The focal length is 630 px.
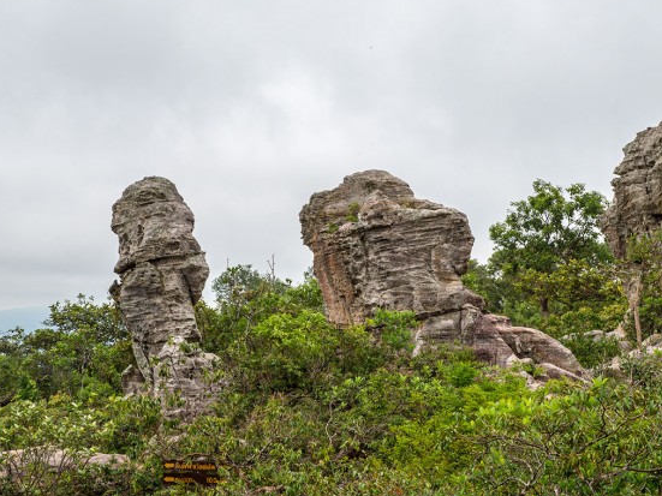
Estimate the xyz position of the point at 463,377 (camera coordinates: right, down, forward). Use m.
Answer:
(3.46, 3.35, 16.31)

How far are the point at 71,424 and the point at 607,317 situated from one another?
23801mm

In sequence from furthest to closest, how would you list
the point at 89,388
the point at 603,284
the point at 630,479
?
the point at 603,284
the point at 89,388
the point at 630,479

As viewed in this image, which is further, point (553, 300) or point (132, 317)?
point (553, 300)

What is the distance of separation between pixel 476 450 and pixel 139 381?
18.7 meters

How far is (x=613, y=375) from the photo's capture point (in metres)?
11.3

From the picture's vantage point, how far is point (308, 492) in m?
7.25

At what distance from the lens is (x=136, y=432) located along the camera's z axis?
14365 millimetres

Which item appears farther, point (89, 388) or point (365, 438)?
point (89, 388)

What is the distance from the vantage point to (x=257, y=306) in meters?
23.3

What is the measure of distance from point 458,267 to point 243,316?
28.0 feet

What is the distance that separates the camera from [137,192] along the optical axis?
918 inches

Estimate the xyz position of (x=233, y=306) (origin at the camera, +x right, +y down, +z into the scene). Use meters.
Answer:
(-3.75, 2.30, 25.92)

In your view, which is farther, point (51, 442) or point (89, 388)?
point (89, 388)

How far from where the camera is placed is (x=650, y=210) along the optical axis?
79.3ft

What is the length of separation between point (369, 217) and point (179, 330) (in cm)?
817

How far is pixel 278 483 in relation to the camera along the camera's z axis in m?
8.06

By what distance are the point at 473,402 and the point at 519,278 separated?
25.3m

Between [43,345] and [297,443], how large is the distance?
33399 mm

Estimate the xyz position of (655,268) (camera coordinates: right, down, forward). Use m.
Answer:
(12.32, 0.82, 22.78)

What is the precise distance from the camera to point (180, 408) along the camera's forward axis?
56.5 feet

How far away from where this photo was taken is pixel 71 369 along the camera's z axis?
3686 cm

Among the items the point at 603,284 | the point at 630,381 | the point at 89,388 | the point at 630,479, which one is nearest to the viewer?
the point at 630,479
